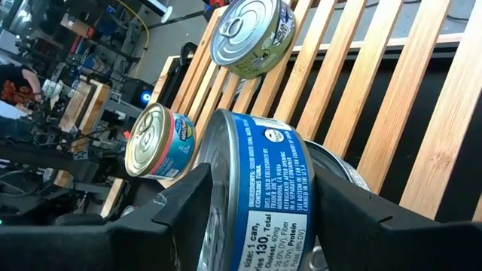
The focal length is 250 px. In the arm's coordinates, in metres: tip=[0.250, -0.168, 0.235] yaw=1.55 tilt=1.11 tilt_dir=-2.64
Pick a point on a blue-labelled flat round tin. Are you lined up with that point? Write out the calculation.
Blue-labelled flat round tin: pixel (251, 188)
Going straight down, the gripper lands at: (263, 174)
Error right in the picture ~ 0.012 m (as if seen from straight overhead; perspective puts the point's pixel left of the landing spot)
Error up in the picture ~ -0.013 m
Picture right, in the arm's axes = (cos(yaw), sin(yaw)) = (cos(1.55), sin(1.55)) = (0.021, 1.000)
Picture up, in the arm's axes = (-sin(yaw), cos(yaw)) = (-1.000, 0.021)
Move = error right * picture right + error up * picture up = 0.012 * (0.021, 1.000) + (-0.013) * (-1.000, 0.021) = (0.013, 0.012) m
Target = tip + move = (0.250, -0.168) + (0.013, 0.012) = (0.263, -0.156) m
Length of the move = sqrt(0.013**2 + 0.012**2) = 0.018 m
Lined up (within 0.02 m)? 0.018 < 0.02, so yes
